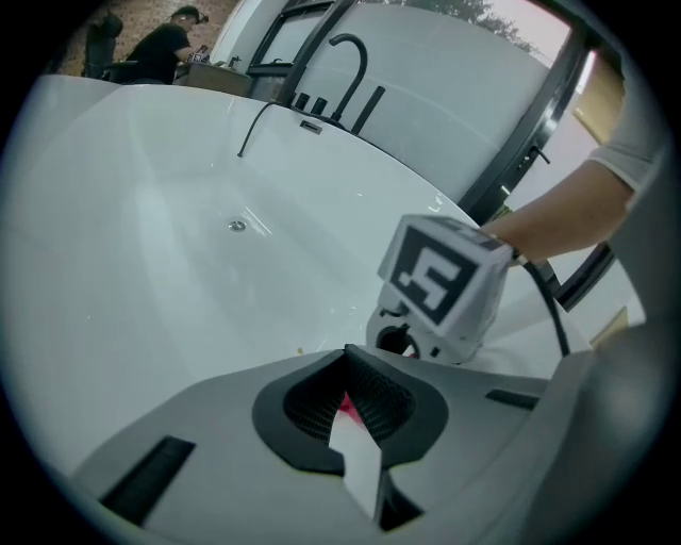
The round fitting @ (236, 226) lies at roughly 51.4 centimeters from the camera.
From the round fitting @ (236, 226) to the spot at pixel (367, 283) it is 50.7 centimeters.
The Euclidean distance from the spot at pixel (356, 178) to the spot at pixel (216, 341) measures 55.0 centimeters.
